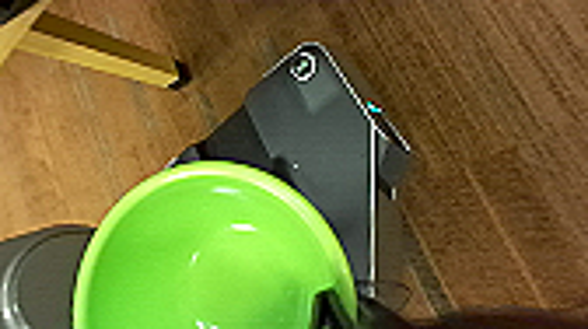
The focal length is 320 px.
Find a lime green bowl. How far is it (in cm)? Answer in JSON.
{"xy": [215, 257], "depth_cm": 18.9}
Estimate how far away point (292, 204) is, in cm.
17.0
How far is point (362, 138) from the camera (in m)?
0.590
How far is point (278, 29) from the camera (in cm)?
99.7
